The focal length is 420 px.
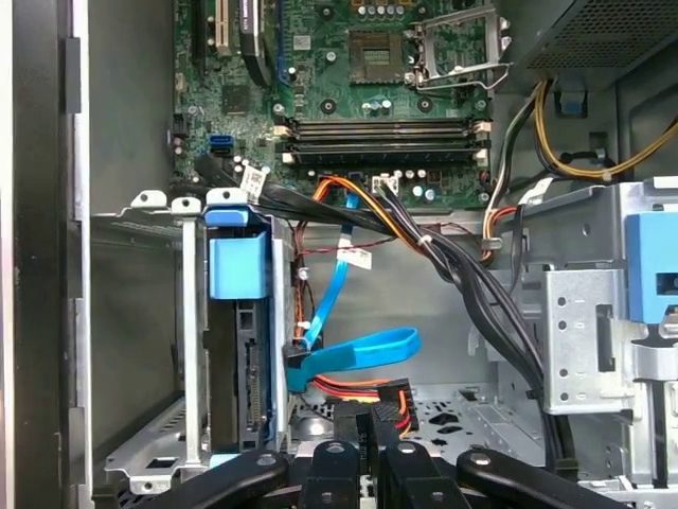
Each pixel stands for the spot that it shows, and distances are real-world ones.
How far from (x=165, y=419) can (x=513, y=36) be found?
34.2 cm

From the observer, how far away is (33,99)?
0.17 m

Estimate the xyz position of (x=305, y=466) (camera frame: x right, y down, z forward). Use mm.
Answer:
(-8, 54, 110)

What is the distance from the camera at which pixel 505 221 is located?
11.30 inches

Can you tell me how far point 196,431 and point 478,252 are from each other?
0.781 feet

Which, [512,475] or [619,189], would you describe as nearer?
[512,475]

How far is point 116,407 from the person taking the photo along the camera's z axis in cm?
22.2

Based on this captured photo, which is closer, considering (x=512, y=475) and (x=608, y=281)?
(x=512, y=475)

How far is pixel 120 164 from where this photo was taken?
0.743 ft

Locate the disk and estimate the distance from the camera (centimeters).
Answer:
(238, 351), 18.5 centimeters

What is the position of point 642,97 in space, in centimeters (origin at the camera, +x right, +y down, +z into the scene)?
(22.6, -12.0, 30.7)

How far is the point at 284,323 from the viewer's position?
0.637 feet

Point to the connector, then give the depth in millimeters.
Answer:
(393, 390), 198 millimeters

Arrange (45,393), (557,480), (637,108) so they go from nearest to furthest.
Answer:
(557,480)
(45,393)
(637,108)

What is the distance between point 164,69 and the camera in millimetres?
309

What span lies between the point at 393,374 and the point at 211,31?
30.4cm

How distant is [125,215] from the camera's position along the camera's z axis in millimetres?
186

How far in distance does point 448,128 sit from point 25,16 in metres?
0.26

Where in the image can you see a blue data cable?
(355,351)

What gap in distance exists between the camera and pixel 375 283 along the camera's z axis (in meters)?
0.34
